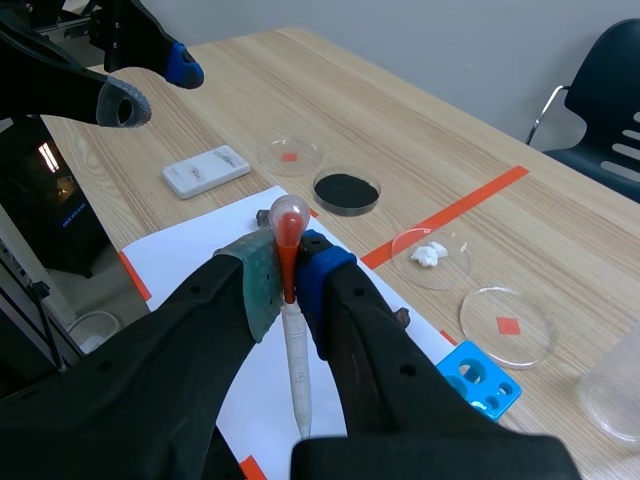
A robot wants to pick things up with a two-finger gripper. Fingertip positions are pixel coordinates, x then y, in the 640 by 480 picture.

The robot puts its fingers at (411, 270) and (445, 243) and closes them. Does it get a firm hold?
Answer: Yes

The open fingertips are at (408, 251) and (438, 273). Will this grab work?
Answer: Yes

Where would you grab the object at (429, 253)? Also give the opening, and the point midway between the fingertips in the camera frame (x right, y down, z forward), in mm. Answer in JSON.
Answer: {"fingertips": [[403, 241], [454, 274]], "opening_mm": 69, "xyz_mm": [115, 22, 442]}

